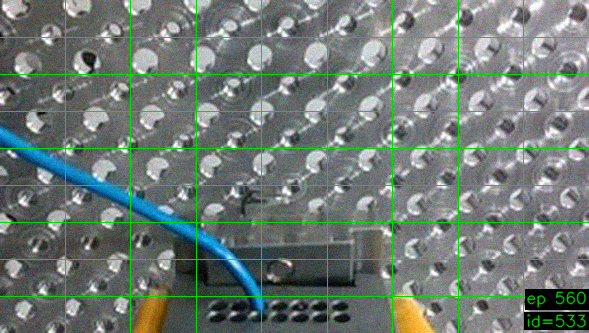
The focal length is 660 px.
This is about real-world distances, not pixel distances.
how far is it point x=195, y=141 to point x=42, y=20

6.5 centimetres

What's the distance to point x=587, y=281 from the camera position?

27.9 centimetres

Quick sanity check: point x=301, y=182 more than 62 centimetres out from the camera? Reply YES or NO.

NO

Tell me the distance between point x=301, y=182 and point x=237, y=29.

6.2 centimetres

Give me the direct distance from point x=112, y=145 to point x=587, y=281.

20.1 centimetres

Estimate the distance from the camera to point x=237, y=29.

23.0 centimetres

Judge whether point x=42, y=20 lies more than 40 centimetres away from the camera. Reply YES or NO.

NO

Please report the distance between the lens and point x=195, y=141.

24.3 centimetres

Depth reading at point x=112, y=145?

24.1 centimetres

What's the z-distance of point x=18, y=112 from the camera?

23.4 centimetres

